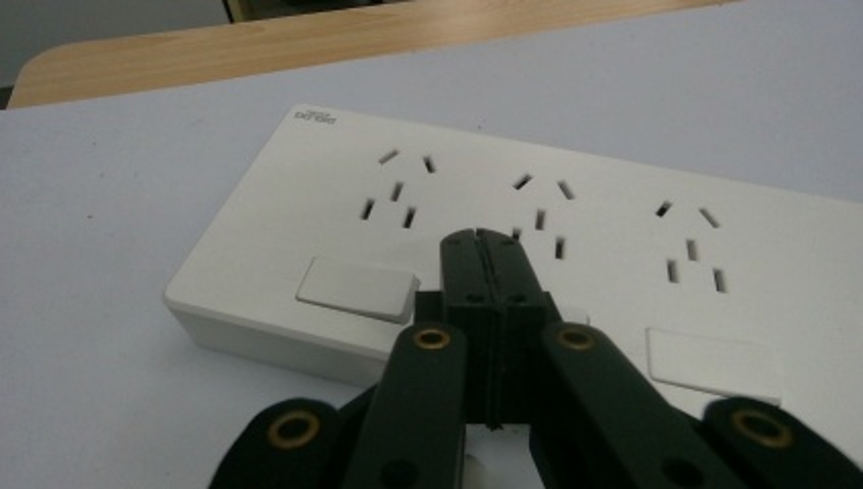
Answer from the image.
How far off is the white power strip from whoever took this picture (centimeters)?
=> 12 cm
